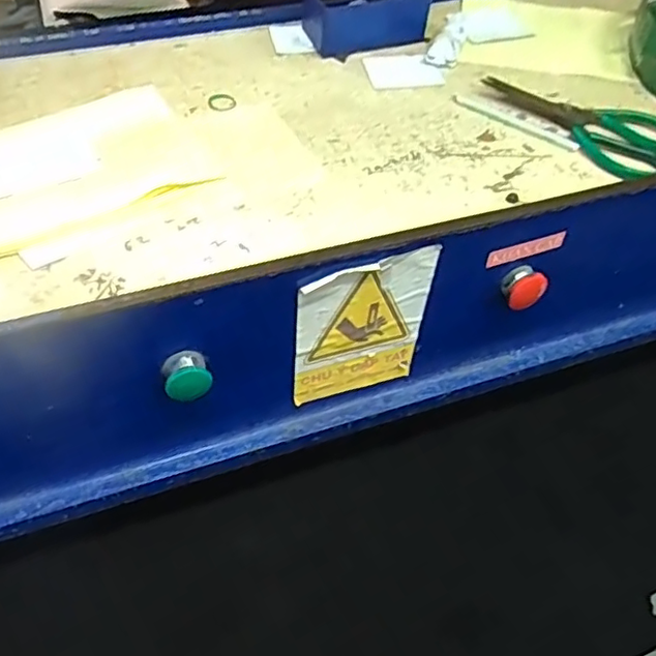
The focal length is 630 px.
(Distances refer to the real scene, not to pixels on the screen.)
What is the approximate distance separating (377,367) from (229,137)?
0.863 ft

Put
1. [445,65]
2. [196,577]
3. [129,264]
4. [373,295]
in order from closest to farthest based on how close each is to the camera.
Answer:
1. [129,264]
2. [373,295]
3. [196,577]
4. [445,65]

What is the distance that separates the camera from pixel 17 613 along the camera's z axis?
0.589 metres

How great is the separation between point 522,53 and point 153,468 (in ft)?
2.222

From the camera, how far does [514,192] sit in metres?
0.602

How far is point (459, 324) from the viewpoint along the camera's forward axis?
0.642 m

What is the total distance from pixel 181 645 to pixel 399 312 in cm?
38.9

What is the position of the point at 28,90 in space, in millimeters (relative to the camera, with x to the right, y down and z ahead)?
(-309, -240, 681)

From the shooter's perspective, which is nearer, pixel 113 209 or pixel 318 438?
pixel 113 209

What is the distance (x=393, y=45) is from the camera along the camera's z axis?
0.791 meters

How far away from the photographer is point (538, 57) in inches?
33.29

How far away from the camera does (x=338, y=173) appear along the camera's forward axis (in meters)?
0.610

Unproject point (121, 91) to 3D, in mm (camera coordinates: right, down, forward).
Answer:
(-213, -238, 681)

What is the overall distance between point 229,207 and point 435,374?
276mm

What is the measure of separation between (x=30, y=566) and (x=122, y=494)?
15.3 cm

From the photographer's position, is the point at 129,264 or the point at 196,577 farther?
the point at 196,577

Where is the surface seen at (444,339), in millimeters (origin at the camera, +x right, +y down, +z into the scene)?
(118, 15, 646)

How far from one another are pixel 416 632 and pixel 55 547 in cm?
39.2

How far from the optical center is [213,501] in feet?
2.193

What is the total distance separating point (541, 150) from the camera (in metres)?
0.656

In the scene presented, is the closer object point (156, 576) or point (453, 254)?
point (453, 254)

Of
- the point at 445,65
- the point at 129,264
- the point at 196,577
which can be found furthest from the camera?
the point at 445,65

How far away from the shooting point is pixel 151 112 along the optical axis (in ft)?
2.092
